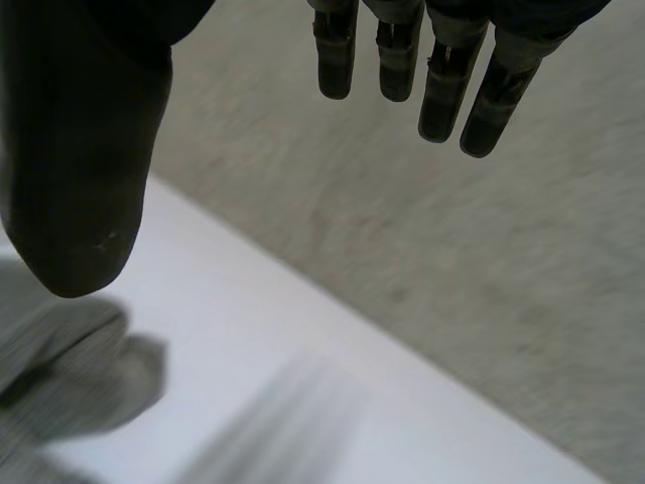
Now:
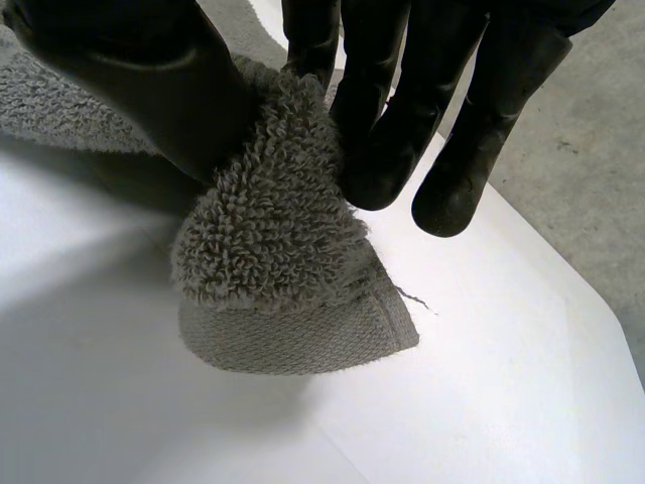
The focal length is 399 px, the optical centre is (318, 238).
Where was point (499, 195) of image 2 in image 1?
[481, 398]
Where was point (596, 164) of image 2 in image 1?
[556, 362]
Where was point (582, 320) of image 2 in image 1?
out of view
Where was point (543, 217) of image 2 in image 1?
[528, 413]
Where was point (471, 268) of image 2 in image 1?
out of view
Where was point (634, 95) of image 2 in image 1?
[564, 303]
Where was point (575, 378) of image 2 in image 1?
out of view
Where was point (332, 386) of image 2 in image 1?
out of view
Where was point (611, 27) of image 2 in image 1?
[524, 255]
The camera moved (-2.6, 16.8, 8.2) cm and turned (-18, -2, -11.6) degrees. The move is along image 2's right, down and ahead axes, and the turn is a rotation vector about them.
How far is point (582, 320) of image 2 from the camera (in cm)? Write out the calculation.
In image 1: out of view, so can't triangulate
Depth by eye ≈ 44.6 cm
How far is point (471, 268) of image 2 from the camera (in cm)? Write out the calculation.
In image 1: out of view, so can't triangulate
Depth by eye ≈ 34.0 cm
